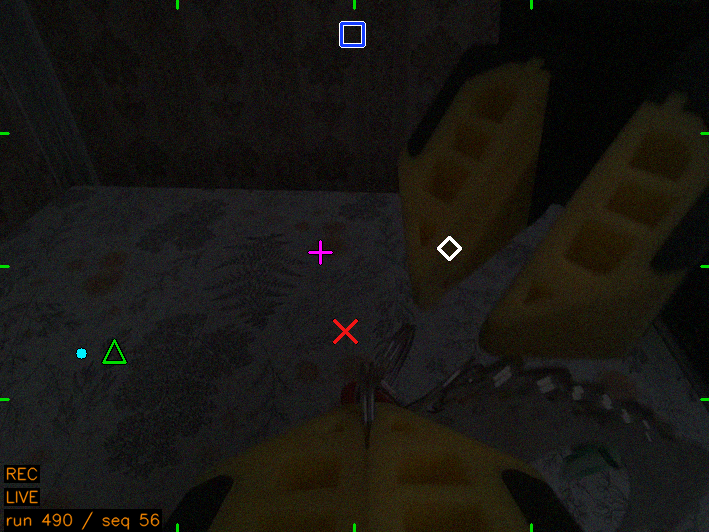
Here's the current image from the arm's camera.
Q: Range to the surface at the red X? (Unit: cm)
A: 38.2 cm.
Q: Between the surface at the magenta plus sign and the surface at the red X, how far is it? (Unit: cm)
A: 12.7 cm.
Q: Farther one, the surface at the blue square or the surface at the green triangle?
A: The surface at the blue square.
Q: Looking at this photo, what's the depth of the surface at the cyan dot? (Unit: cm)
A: 36.7 cm.
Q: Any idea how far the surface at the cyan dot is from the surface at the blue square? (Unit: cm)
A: 45.5 cm.
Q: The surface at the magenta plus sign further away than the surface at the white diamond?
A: Yes.
